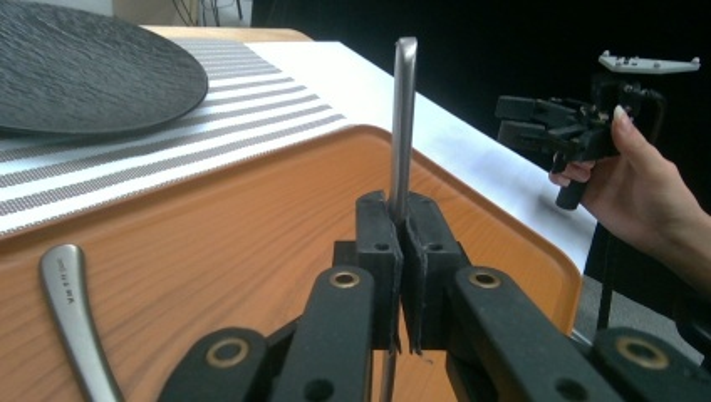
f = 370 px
* **pixel (173,360) distance from the knife @ (74,305):** 52 millimeters.
* **depth reading for pixel (173,360):** 171 millimeters.
* **the knife @ (74,305) range from camera:** 168 millimeters.
* **depth of pixel (490,225):** 361 millimeters.
* **camera-nearest of pixel (532,175) and pixel (109,235):** Pixel (109,235).
* **spatial distance pixel (433,280) to pixel (113,164):** 257 millimeters.
* **distance camera to pixel (436,372):** 219 millimeters.
